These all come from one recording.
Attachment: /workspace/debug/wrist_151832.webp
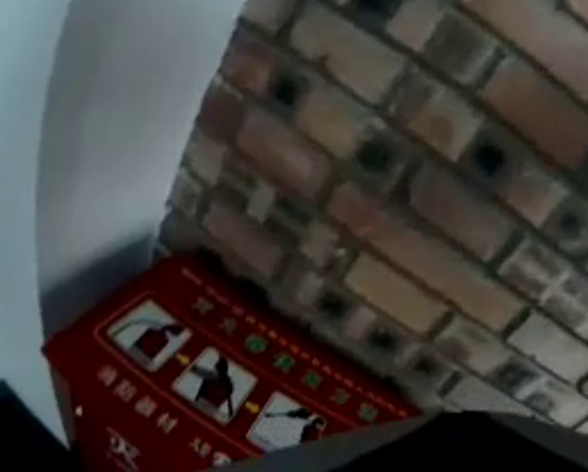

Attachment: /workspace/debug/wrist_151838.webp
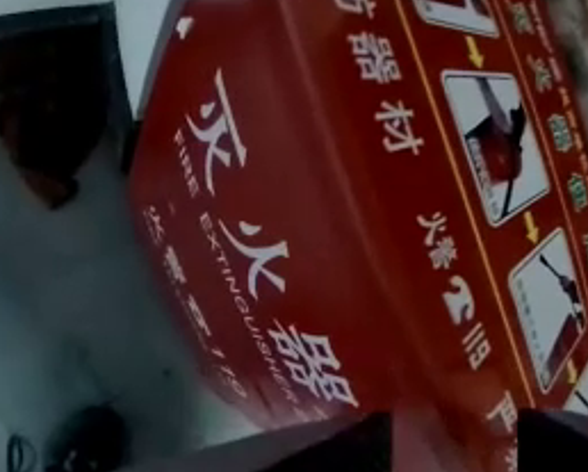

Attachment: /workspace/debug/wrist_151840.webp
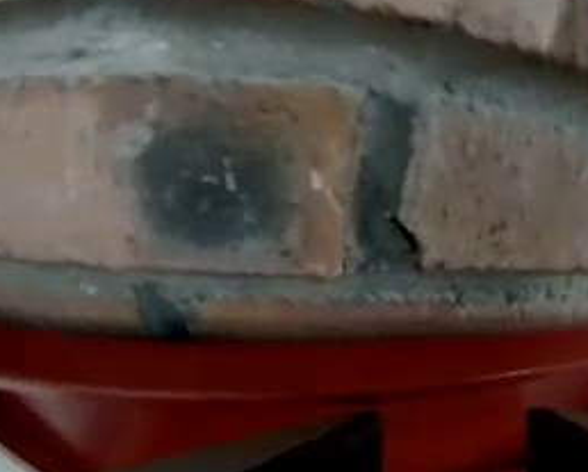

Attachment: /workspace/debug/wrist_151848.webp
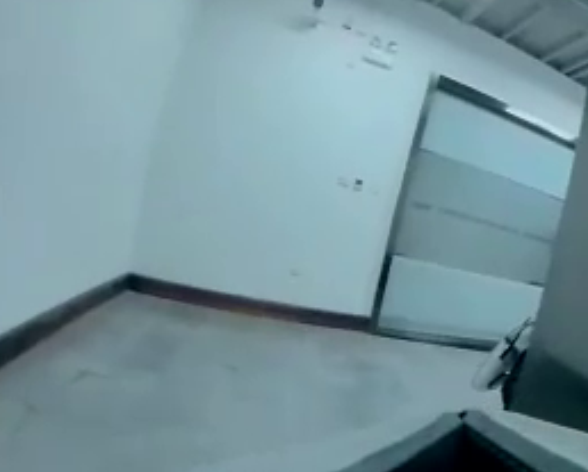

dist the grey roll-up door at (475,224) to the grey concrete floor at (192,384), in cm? 278.5 cm
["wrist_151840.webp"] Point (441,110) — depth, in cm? It's roughly 6.6 cm from the lens.
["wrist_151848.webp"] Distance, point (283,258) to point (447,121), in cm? It's about 203.7 cm.
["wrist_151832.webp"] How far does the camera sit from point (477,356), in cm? I'd say 34.2 cm.
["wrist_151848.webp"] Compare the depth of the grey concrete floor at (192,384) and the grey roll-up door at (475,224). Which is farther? The grey roll-up door lies farther out.
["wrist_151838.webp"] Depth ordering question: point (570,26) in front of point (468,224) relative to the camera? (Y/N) N.
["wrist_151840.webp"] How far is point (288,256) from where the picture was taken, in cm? It's about 9.5 cm away.
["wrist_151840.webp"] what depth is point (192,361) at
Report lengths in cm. 11.3 cm from the camera.
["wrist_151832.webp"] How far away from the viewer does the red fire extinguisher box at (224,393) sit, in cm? About 34.0 cm from the camera.
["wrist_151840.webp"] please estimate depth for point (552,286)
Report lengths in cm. Somewhere near 9.5 cm.
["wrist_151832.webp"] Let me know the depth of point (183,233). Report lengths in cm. Looks like 48.7 cm.
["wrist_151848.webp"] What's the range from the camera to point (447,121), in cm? Point (447,121) sits about 306.7 cm away.
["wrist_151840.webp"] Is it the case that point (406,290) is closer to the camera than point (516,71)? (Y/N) N.
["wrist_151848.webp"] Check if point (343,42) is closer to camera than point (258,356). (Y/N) N.
